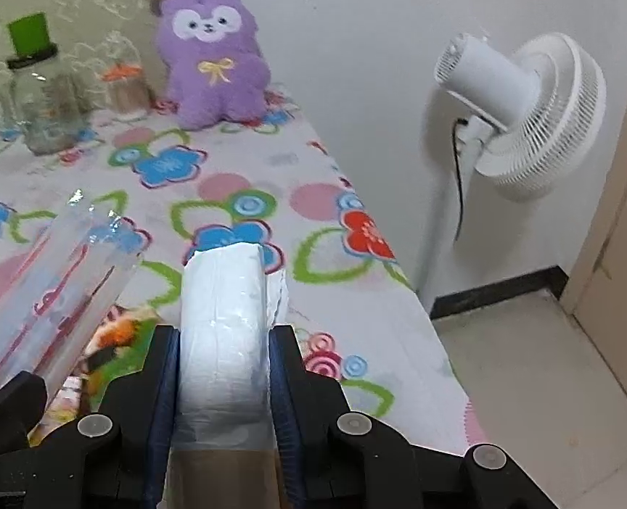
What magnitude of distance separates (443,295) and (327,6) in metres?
0.82

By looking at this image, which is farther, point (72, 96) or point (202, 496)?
point (72, 96)

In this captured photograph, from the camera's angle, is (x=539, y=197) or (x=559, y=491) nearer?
(x=539, y=197)

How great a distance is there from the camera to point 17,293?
0.404 feet

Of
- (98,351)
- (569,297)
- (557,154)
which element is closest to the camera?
(98,351)

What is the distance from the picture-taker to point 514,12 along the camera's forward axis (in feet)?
2.33

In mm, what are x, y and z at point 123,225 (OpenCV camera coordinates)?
(-175, -26, 387)

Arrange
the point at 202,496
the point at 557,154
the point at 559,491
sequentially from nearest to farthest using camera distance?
the point at 202,496
the point at 557,154
the point at 559,491

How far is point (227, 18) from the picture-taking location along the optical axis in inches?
20.63

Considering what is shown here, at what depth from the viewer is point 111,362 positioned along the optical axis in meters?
0.24

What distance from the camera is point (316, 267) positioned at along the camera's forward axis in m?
0.35

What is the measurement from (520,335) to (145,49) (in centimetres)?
118.7

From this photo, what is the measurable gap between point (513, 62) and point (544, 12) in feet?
0.91

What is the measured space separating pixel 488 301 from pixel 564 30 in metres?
0.79

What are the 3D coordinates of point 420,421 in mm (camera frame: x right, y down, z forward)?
(66, 98, 248)

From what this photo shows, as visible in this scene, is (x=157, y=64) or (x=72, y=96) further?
(x=157, y=64)

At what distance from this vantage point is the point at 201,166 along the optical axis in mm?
469

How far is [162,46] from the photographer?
20.83 inches

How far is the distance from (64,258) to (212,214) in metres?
0.27

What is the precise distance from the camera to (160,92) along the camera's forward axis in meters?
0.64

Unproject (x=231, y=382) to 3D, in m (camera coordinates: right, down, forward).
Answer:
(-0.020, 0.032, 0.107)

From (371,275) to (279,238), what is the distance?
8.7 cm

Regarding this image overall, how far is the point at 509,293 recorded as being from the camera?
1.28 metres
